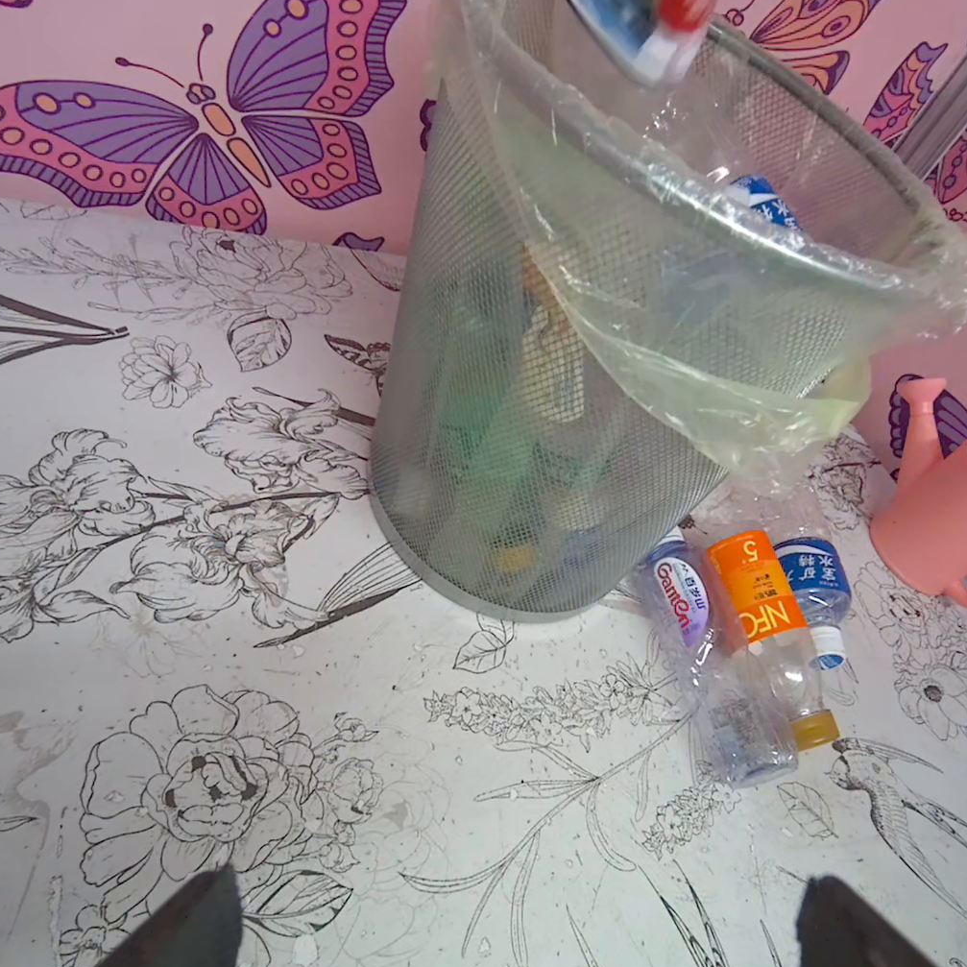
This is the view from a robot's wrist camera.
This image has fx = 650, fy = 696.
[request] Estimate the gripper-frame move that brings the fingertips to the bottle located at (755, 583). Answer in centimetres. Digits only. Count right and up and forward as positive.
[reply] (+17.2, -15.1, +35.3)
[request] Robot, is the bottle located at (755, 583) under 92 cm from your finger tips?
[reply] yes
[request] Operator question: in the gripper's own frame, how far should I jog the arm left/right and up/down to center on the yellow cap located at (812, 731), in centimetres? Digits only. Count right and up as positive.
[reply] (+19.9, -21.8)
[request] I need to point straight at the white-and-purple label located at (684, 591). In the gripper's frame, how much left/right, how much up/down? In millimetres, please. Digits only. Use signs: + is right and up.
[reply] (+114, -145)
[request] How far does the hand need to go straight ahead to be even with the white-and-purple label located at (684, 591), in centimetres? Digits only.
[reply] 33.3
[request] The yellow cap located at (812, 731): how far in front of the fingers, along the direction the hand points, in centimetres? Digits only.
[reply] 27.8
